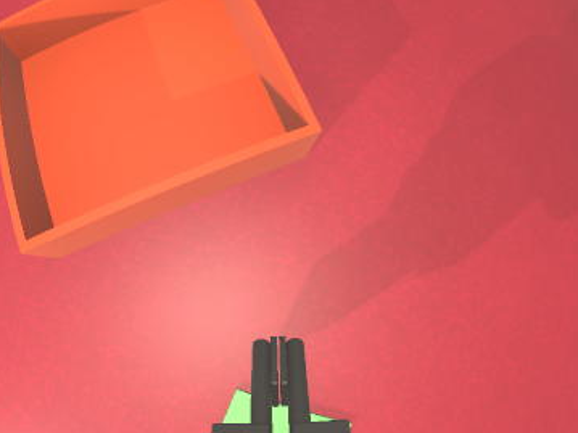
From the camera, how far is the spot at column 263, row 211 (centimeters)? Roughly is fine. Approximately 16 centimeters
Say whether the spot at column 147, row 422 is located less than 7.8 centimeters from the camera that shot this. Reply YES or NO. NO
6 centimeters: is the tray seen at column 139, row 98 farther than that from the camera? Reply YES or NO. YES
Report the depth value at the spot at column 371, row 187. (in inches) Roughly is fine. Approximately 7 inches
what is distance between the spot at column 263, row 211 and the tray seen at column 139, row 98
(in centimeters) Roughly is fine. Approximately 8 centimeters
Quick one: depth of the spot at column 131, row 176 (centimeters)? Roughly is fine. Approximately 15 centimeters
